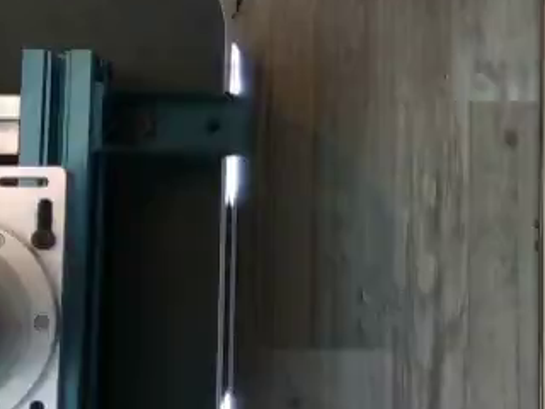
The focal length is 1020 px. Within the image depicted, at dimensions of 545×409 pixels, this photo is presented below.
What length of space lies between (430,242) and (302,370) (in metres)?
0.175

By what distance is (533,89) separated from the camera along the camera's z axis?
0.985 meters

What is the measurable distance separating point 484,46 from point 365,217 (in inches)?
8.08

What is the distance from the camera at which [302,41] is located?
1.016m

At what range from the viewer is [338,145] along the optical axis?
3.308 ft

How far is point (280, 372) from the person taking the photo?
100.5 centimetres

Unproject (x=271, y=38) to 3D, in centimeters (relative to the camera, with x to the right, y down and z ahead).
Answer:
(-0.1, -16.6, 102.1)

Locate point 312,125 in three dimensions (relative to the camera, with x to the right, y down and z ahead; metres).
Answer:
(0.039, -0.078, 1.012)

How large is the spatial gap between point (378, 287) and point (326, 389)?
11.0 cm

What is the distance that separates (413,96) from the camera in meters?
1.000

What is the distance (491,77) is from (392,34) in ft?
0.350

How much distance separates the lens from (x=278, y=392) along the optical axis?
1005 mm

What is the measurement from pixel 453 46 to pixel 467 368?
31.4 centimetres

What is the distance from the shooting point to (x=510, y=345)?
978mm

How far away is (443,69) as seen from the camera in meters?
0.997

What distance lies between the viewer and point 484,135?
989 millimetres

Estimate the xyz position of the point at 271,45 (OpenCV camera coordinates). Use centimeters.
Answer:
(-0.1, -15.9, 102.0)
